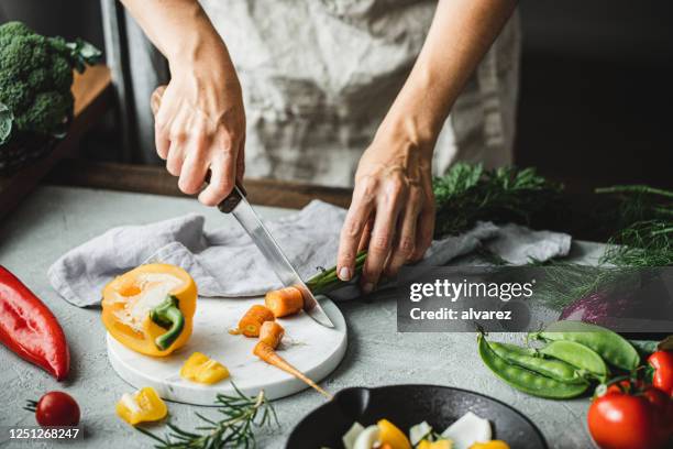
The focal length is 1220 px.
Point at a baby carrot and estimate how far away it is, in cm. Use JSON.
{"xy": [284, 365], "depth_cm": 103.4}
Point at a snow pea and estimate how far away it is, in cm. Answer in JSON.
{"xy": [527, 376], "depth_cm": 103.7}
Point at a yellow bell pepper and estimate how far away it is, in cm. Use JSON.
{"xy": [151, 308], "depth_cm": 103.2}
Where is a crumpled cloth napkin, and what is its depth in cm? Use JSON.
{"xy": [245, 262], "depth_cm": 119.1}
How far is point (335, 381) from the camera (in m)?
1.059
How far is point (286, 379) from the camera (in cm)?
102.6
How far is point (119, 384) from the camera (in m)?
1.045
